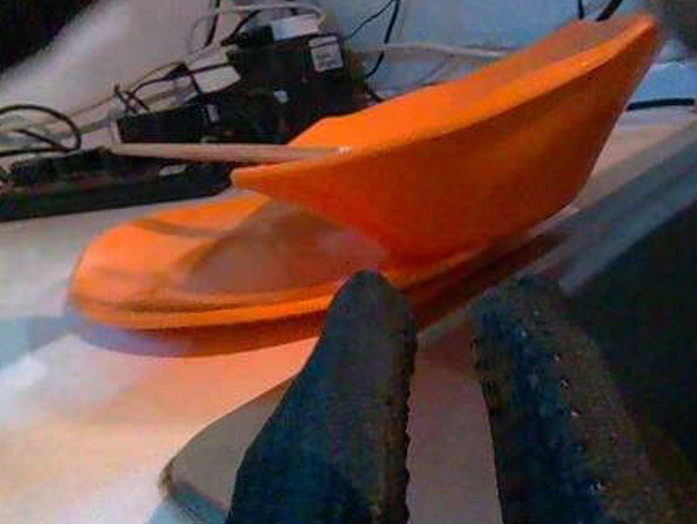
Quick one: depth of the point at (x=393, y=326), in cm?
8.3 cm
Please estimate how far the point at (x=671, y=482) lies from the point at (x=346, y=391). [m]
0.033 m
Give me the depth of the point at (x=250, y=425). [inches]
7.0 in
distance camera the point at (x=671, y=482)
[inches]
2.3 in
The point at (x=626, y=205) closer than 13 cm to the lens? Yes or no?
no
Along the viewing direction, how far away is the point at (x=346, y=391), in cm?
6.9 cm
